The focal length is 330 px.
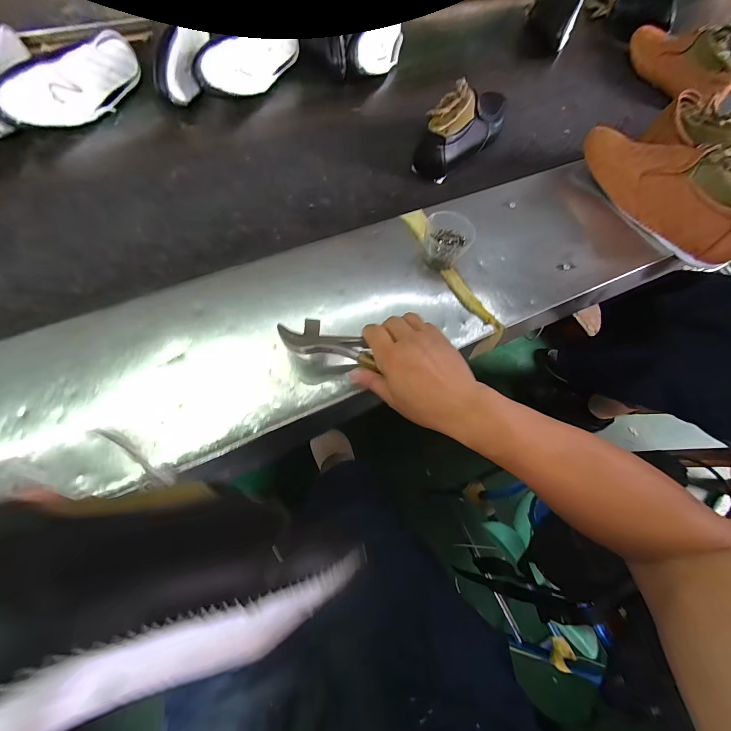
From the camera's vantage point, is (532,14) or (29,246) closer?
(29,246)

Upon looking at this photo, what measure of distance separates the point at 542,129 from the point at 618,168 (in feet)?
0.77

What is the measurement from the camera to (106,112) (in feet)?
1.99

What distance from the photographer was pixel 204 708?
1.212ft

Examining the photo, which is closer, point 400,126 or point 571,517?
point 571,517

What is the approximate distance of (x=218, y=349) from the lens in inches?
15.15

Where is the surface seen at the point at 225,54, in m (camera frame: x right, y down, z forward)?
(-0.246, -0.548, 0.577)

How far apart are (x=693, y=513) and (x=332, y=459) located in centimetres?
44.2

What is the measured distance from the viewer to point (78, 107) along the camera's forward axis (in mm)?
577

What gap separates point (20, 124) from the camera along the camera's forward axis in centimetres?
54.3

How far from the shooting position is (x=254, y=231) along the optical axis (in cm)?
50.5

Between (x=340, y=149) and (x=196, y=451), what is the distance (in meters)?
0.57

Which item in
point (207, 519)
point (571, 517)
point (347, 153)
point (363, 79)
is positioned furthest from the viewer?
point (363, 79)

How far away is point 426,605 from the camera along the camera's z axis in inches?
16.95

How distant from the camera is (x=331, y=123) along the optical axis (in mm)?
640

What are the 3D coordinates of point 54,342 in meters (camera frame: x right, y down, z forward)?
(-0.353, -0.026, 0.372)

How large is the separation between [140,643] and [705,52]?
122.8 centimetres

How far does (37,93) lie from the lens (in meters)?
0.53

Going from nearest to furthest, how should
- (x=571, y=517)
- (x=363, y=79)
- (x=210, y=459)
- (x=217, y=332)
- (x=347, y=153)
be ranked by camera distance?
(x=571, y=517) < (x=210, y=459) < (x=217, y=332) < (x=347, y=153) < (x=363, y=79)

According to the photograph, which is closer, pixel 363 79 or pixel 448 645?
pixel 448 645

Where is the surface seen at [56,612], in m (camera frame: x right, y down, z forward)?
(-0.108, 0.086, 0.115)

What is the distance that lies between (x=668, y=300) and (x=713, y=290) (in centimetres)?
10.0

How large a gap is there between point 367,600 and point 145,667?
1.200 feet
